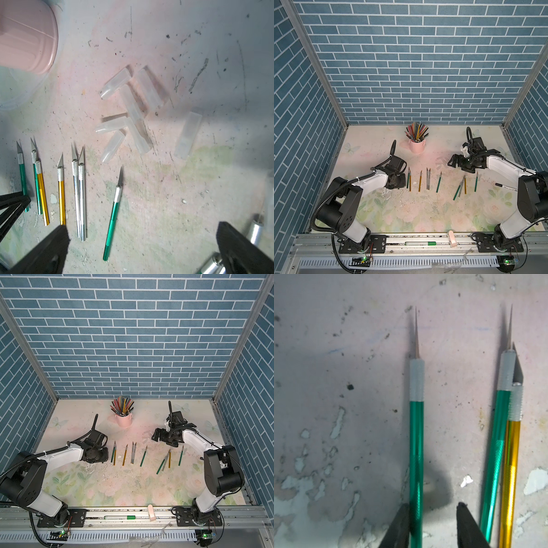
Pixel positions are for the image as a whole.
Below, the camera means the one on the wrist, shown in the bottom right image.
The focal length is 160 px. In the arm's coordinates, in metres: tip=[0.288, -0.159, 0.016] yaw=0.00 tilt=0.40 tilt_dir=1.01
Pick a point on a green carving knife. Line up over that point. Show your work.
Green carving knife: pixel (416, 447)
Going straight down, the gripper lands at: (432, 502)
Offset right in the picture ~ -0.010 m
Offset up in the picture ~ 0.034 m
Picture right, in the arm's axes = (cos(yaw), sin(yaw)) = (cos(0.00), sin(0.00)) = (1.000, 0.000)
Picture up, in the arm's axes = (-sin(yaw), cos(yaw)) = (0.000, 1.000)
Move = offset right * picture right + offset up * picture up = -0.010 * (1.000, 0.000) + 0.034 * (0.000, 1.000) = (-0.010, 0.034) m
New position = tip + move = (0.288, -0.159) + (-0.010, 0.034) = (0.278, -0.125) m
Length of the move = sqrt((-0.010)**2 + 0.034**2) = 0.035 m
Lined up before moving (within 0.02 m)? 0.035 >= 0.02, so no
